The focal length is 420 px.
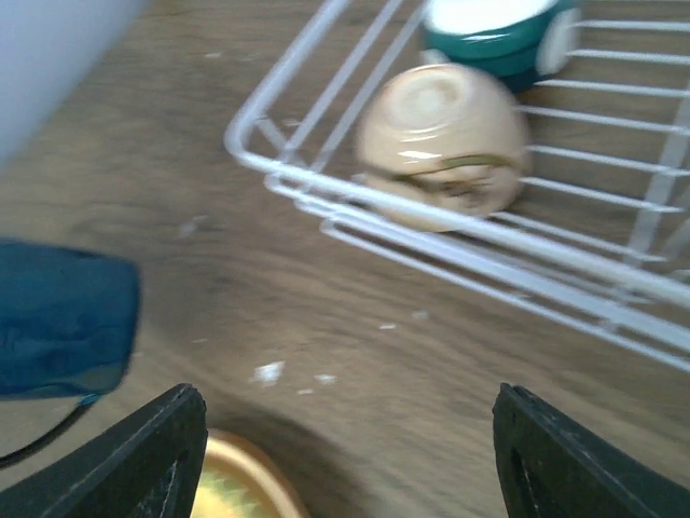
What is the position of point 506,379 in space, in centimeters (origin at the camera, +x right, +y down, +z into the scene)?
(9.6, 7.0, 24.5)

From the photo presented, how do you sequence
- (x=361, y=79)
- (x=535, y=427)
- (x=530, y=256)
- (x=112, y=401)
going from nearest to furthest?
(x=535, y=427)
(x=530, y=256)
(x=112, y=401)
(x=361, y=79)

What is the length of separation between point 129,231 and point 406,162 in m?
0.294

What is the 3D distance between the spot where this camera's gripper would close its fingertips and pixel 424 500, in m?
0.173

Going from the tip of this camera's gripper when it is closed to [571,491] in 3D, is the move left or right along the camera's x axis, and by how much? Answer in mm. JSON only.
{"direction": "right", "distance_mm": 33}

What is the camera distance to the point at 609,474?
57 millimetres

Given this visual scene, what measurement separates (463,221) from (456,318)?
111 millimetres

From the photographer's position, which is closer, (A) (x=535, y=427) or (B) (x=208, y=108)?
(A) (x=535, y=427)

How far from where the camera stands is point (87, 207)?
0.443 metres

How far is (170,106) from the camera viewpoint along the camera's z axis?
48.1 cm

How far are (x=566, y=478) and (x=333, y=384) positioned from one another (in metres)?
0.220

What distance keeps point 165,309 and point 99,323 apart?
0.121m

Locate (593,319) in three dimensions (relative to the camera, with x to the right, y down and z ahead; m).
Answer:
(0.147, 0.036, 0.244)

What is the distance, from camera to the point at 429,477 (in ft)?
0.771

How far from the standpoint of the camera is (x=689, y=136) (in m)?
0.273

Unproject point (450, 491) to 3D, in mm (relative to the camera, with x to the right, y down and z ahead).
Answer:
(59, 127, 229)

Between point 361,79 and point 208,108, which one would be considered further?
point 208,108

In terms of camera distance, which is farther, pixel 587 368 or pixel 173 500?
pixel 587 368

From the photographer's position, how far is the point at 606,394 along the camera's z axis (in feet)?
0.742

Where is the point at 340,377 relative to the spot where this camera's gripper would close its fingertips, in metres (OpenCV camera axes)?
(-0.003, 0.043, 0.182)

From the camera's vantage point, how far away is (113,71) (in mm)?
561

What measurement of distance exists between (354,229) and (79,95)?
1.560 feet

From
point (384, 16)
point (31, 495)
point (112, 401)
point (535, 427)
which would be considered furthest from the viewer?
point (384, 16)

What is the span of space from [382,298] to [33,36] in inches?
24.80

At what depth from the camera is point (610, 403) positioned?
224 mm

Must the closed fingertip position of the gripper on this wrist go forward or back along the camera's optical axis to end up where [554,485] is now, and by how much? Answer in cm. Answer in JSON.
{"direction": "back", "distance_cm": 2.6}

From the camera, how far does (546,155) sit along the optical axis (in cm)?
30.1
